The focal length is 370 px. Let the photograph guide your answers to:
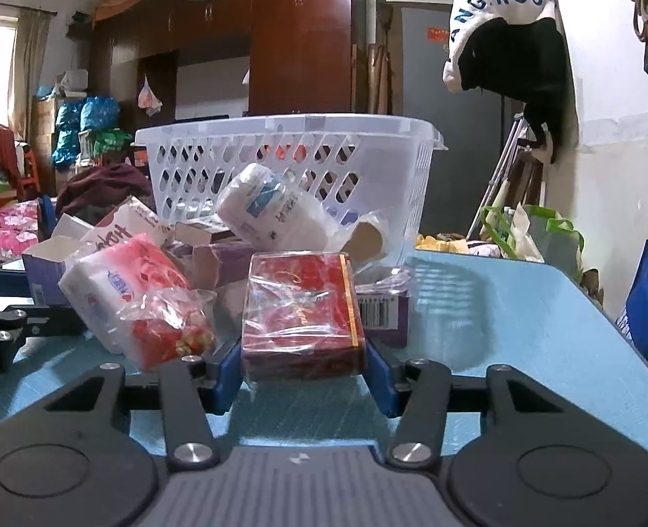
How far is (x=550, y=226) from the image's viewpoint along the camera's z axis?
28.76 inches

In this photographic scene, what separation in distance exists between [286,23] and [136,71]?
1.511 meters

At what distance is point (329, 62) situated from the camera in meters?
2.319

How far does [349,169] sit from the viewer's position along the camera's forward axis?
0.253 meters

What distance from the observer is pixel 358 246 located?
0.747 feet

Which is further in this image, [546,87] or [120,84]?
[120,84]

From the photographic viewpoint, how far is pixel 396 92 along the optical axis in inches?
102.42

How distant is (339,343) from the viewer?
12.2cm

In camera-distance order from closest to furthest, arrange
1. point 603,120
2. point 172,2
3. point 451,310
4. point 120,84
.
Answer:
point 451,310 → point 603,120 → point 172,2 → point 120,84

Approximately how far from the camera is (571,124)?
41.99 inches

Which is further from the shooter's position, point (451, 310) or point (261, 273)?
point (451, 310)

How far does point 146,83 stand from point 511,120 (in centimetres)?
311.1

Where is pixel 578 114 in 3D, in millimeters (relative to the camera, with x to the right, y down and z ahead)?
(897, -508, 998)

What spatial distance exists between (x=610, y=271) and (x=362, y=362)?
100.4 cm

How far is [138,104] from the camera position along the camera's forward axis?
284.8 cm

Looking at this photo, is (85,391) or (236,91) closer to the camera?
(85,391)

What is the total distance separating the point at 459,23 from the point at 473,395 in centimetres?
142.0

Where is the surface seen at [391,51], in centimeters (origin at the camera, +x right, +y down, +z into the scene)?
(55.8, -167.3, 258.2)

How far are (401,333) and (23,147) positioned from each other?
3.920 meters

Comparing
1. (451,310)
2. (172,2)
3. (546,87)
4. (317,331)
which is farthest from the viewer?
(172,2)

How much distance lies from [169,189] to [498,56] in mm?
1297

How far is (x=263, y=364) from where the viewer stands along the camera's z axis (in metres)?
0.120

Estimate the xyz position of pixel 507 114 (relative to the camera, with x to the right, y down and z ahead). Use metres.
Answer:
(1.386, -1.100, 2.389)
